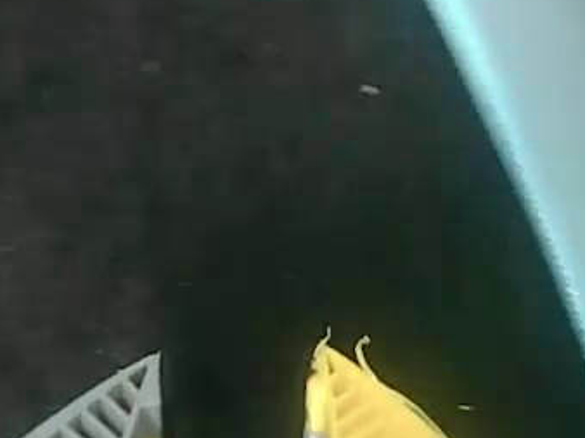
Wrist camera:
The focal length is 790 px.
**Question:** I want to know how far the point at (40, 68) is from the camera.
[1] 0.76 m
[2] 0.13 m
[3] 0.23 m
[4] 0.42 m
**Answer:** 2

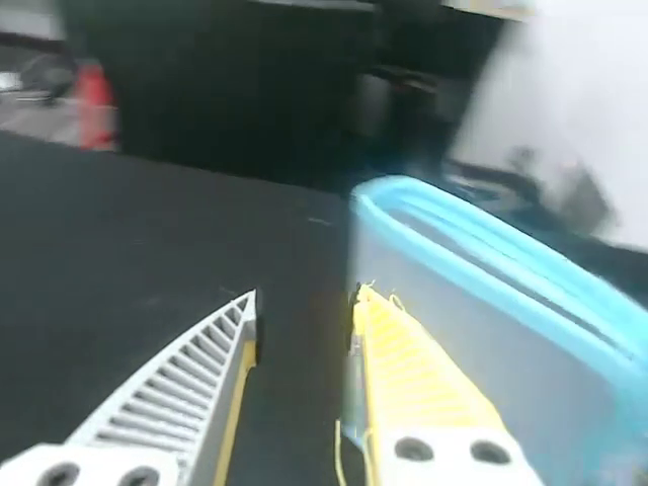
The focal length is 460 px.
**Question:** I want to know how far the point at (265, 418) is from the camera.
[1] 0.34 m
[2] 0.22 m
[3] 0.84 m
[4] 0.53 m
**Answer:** 1

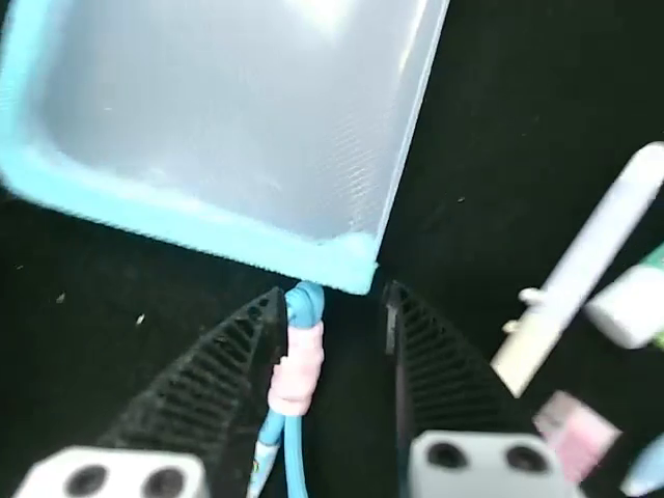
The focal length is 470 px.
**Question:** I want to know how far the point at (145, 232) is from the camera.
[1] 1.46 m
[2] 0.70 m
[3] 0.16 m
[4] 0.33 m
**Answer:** 3

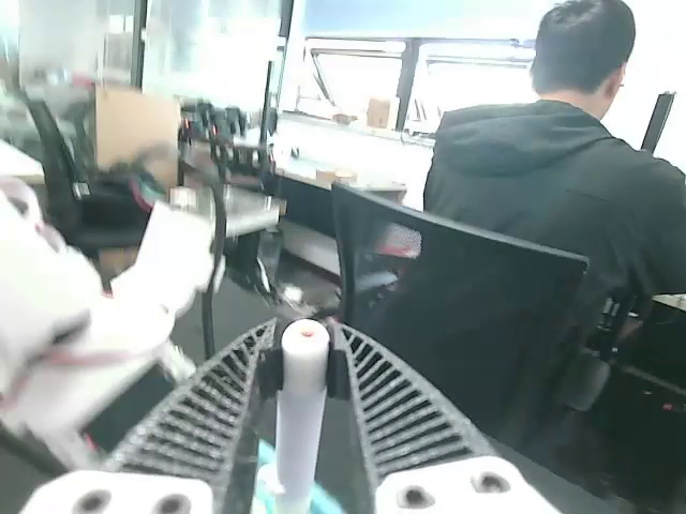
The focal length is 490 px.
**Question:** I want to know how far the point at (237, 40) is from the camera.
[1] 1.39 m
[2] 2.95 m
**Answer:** 2

